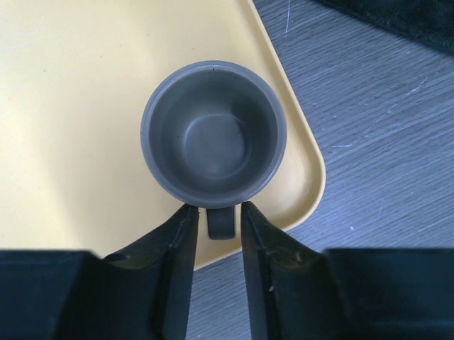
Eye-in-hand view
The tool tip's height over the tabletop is 0.030 m.
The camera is 0.180 m above the tabletop.
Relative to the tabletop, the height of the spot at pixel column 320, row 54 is 0.000 m.
